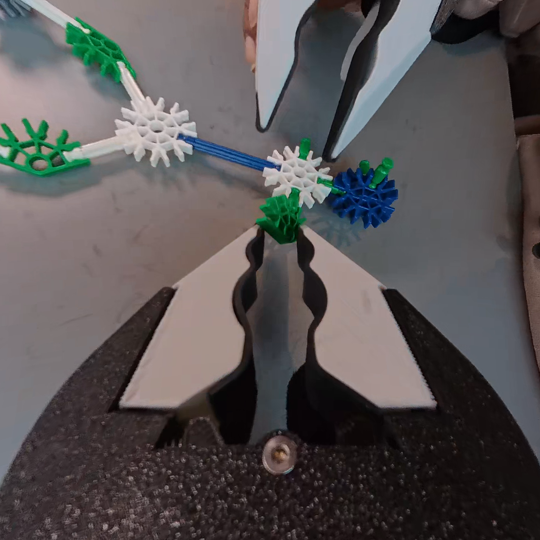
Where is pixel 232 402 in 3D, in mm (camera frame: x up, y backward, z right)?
(-30, -72, -8)

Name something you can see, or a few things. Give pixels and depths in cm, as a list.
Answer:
- green fan connector [282,217]: 14.0 cm
- grey table [40,291]: 13.4 cm
- blue rod [228,151]: 16.0 cm

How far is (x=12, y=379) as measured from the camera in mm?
125

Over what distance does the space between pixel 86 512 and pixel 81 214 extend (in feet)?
0.427

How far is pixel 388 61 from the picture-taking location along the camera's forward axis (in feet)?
0.407

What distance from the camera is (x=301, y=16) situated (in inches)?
4.51

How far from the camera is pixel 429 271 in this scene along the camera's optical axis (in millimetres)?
193

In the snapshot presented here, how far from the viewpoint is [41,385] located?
12.7 centimetres

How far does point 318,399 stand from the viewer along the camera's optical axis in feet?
0.251

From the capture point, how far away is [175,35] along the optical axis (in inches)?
7.18

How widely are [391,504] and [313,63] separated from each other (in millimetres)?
243

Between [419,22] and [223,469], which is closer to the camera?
[223,469]

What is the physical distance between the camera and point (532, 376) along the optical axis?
195mm

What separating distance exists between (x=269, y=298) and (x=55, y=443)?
109 millimetres

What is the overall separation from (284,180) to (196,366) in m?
0.111

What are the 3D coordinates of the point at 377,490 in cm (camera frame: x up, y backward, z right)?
(-3.4, -4.8, 1.7)
